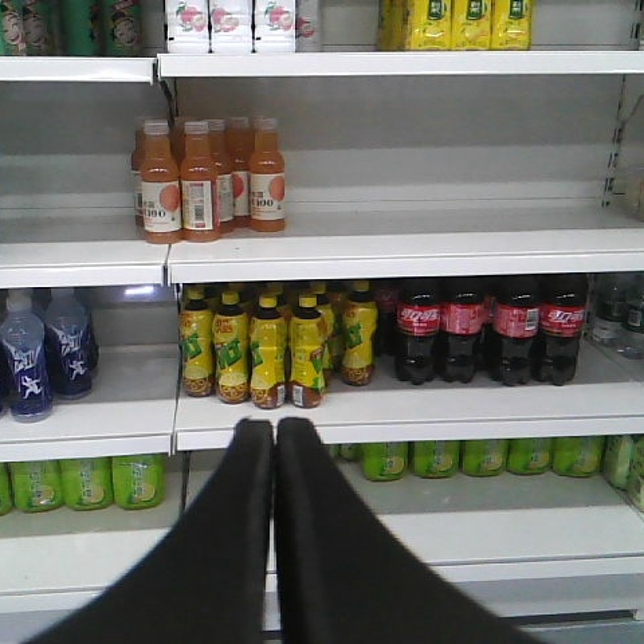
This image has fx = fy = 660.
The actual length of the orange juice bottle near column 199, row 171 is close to 19 centimeters.
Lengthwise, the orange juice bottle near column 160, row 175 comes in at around 20 centimeters.
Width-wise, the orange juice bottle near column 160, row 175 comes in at 6 centimeters.
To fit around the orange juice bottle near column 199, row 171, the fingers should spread 6 centimeters.
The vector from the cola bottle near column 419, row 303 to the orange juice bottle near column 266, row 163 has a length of 38 centimeters.
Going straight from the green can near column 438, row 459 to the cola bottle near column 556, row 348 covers 33 centimeters.
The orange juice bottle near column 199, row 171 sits 109 centimeters from the camera.
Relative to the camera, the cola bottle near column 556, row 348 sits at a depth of 124 centimeters.
